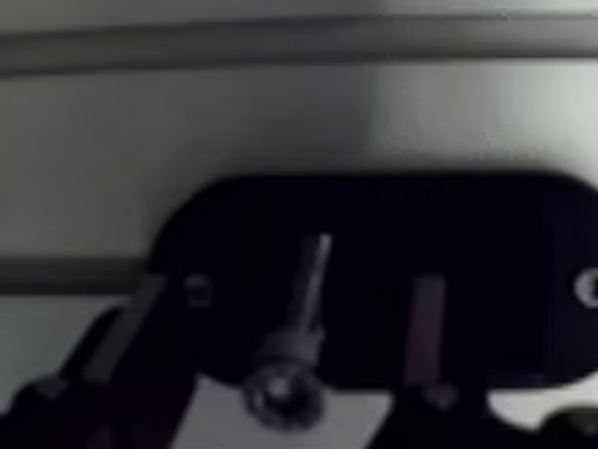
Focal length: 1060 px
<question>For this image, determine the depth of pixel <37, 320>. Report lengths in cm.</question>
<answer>approximately 24.2 centimetres</answer>
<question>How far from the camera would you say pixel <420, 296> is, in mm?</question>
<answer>approximately 168 millimetres</answer>
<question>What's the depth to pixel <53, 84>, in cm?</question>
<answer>approximately 22.8 centimetres</answer>
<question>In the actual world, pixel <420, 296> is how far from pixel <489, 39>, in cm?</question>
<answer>approximately 7.3 centimetres</answer>
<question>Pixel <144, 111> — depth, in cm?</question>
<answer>approximately 22.6 centimetres</answer>
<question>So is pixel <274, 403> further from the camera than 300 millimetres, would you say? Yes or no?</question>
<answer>no</answer>
